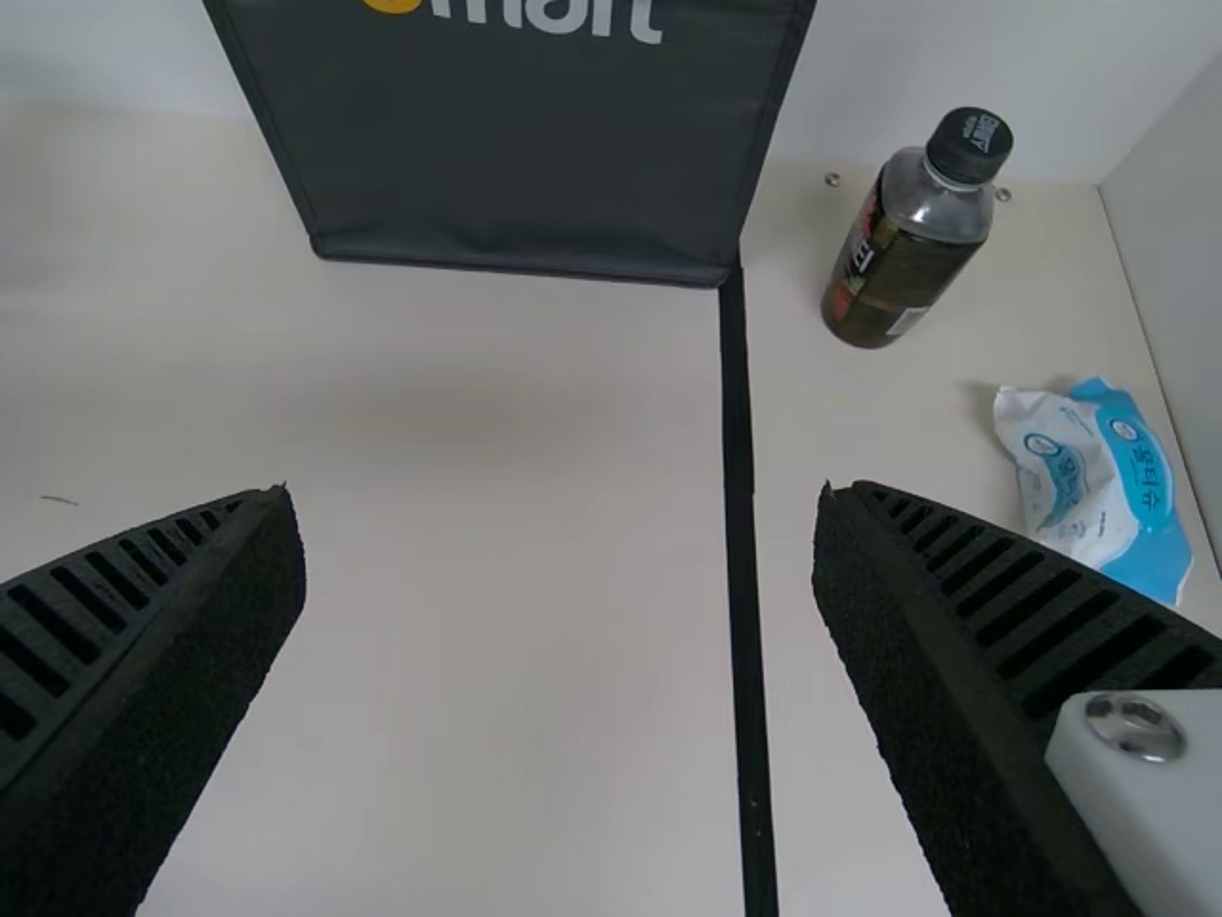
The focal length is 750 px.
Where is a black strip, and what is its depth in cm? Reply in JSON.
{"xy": [736, 383], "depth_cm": 50.7}
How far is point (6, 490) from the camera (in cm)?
44.0
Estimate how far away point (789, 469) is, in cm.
48.3
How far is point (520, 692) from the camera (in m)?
0.41
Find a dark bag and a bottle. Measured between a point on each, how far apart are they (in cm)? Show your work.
Dark bag: pixel (583, 138), depth ≈ 42.9 cm
Bottle: pixel (927, 214), depth ≈ 41.5 cm
Gap in the image plane ≈ 19.8 cm
Depth gap = 42.9 − 41.5 = 1.4 cm
Distance = √(gap in the image plane² + depth gap²) = √(19.8² + 1.4²) = 19.8 cm
